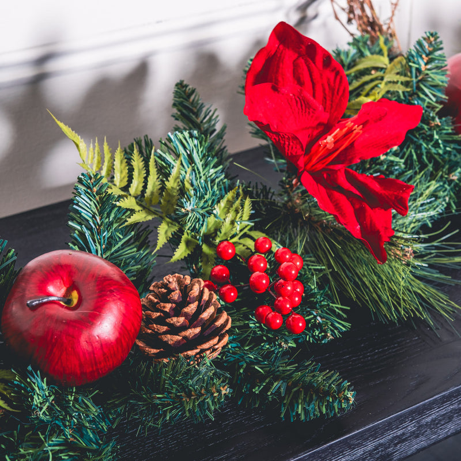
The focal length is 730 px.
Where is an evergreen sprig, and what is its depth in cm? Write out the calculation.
Position in the image: (286, 383)
Opposite edges: (219, 360), (352, 405)
Size in pixels = √((352 − 219)² + (405 − 360)²) = 140 px
Real size ≈ 7.5 cm
Distance = focal length × real size ÷ size in pixels = 730 × 7.5 ÷ 140 = 39.1 cm
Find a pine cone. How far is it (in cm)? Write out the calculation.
Position in the image: (182, 320)
Opposite edges: (143, 309), (227, 333)
Size in pixels = √((227 − 143)² + (333 − 309)²) = 87 px
Real size ≈ 4.6 cm
Distance = focal length × real size ÷ size in pixels = 730 × 4.6 ÷ 87 = 38.6 cm
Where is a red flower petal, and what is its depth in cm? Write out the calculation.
Position in the image: (298, 82)
Opposite edges: (279, 23), (305, 149)
Size in pixels = √((305 − 279)² + (149 − 23)²) = 129 px
Real size ≈ 7.8 cm
Distance = focal length × real size ÷ size in pixels = 730 × 7.8 ÷ 129 = 44.1 cm
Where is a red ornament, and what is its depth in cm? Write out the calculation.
Position in the image: (328, 138)
Opposite edges: (268, 41), (392, 233)
Size in pixels = √((392 − 268)² + (233 − 41)²) = 229 px
Real size ≈ 13.8 cm
Distance = focal length × real size ÷ size in pixels = 730 × 13.8 ÷ 229 = 44.0 cm
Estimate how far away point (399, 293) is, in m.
0.448
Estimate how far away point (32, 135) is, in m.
0.552
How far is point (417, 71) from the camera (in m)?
0.510
